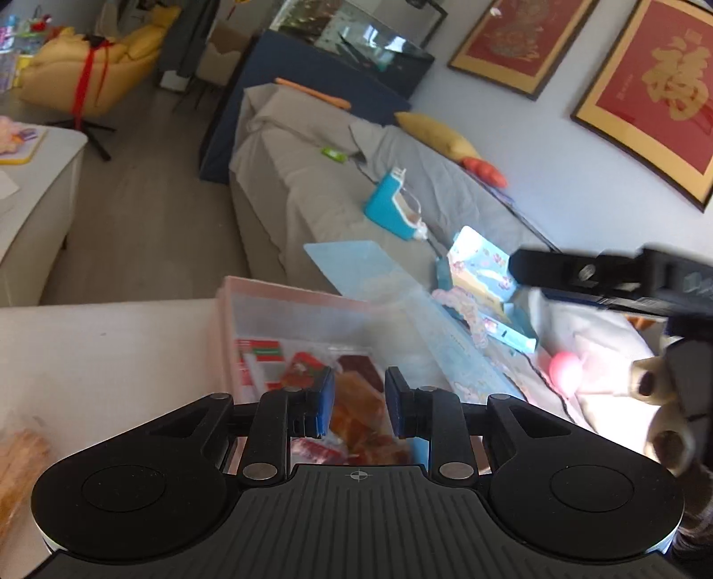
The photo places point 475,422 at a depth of 0.091 metres.
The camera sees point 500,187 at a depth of 1.252 metres.
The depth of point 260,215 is 1.108 metres.
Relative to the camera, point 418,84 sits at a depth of 1.748 metres.
